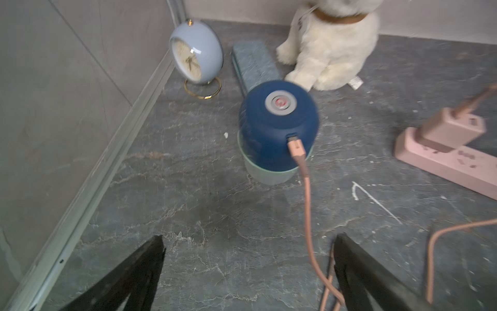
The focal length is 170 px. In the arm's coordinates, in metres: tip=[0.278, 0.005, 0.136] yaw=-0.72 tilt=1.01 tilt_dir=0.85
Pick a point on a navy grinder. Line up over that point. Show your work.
Navy grinder: at (278, 121)
Spot straight below the gripper: (248, 254)
Gap right in the picture ≈ 0.028 m
Gap up in the picture ≈ 0.095 m
Picture right, in the arm's axes = (cos(yaw), sin(yaw)) = (cos(-0.72), sin(-0.72)) = (0.752, -0.659)
Picture up, in the arm's axes = (-sin(yaw), cos(yaw)) = (0.659, 0.752)
Move = gap right × picture right + gap up × picture up = 0.028 × (0.752, -0.659) + 0.095 × (0.659, 0.752) = (0.084, 0.053) m
Goal = tip + move = (0.278, 0.005) + (0.084, 0.053) = (0.362, 0.058) m
Distance to move = √(0.084² + 0.053²) = 0.099 m
Already lined up (within 0.02 m)? 0.099 ≥ 0.02, so no
